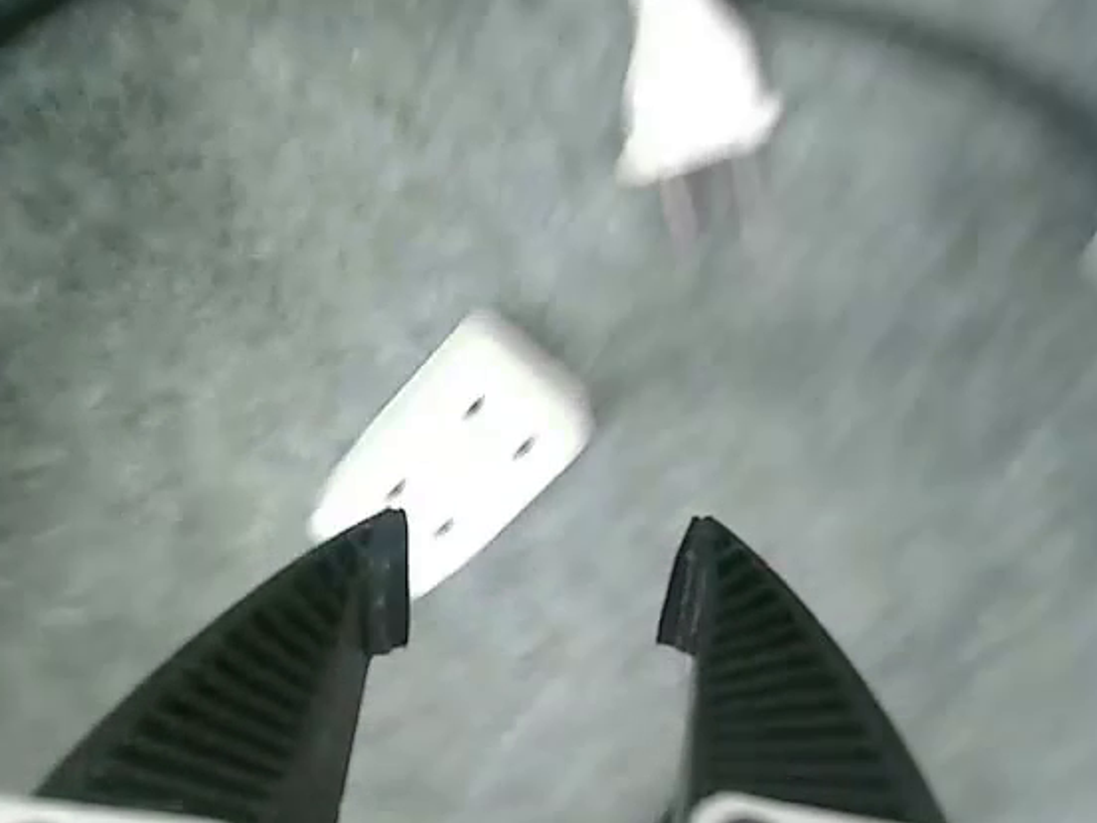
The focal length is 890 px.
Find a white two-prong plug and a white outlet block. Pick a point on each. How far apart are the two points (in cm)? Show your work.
White two-prong plug: pixel (694, 92), depth ≈ 15.2 cm
White outlet block: pixel (456, 440), depth ≈ 16.7 cm
Gap in the image plane ≈ 7.2 cm
Depth gap = 16.7 - 15.2 = 1.5 cm
Distance = sqrt(gap in the image plane^2 + depth gap^2) = sqrt(7.2^2 + 1.5^2) = 7.4 cm
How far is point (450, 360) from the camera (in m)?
0.168
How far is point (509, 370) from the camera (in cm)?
16.4
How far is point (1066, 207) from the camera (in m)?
0.165
